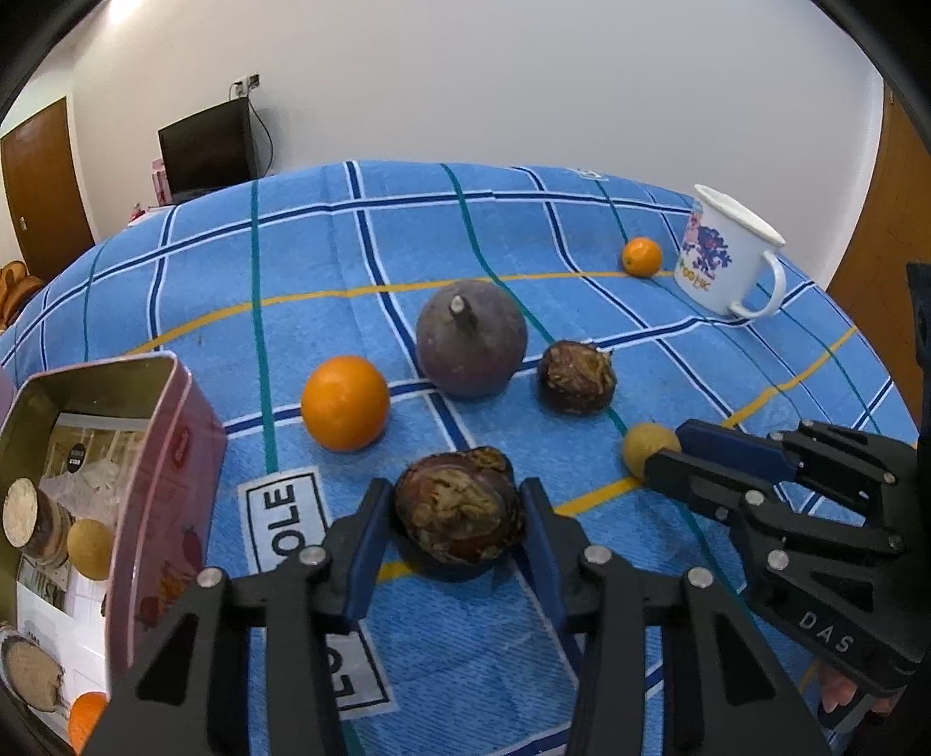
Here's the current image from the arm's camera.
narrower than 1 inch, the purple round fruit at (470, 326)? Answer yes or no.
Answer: No.
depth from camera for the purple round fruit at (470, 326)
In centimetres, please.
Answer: 13.1 centimetres.
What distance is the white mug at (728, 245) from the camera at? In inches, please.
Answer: 8.0 inches.
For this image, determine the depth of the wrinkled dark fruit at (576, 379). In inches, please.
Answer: 5.9 inches.
